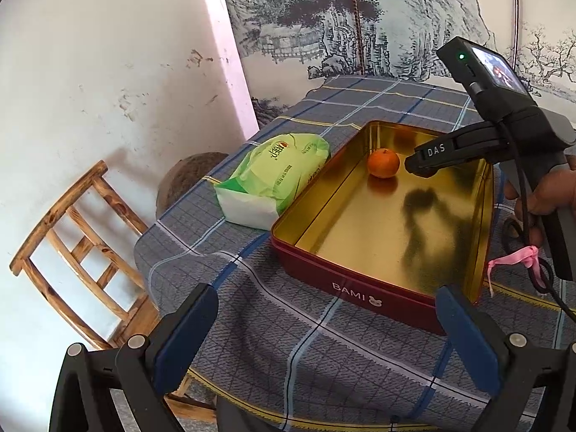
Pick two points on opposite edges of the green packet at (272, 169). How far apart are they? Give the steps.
True span ≈ 14.4 cm
Endpoints: (229, 221), (303, 133)
Span in pixels = √((303 − 229)² + (221 − 133)²) = 115 px
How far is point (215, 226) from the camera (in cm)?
30.2
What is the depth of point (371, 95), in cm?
57.8
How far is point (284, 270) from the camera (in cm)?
23.6
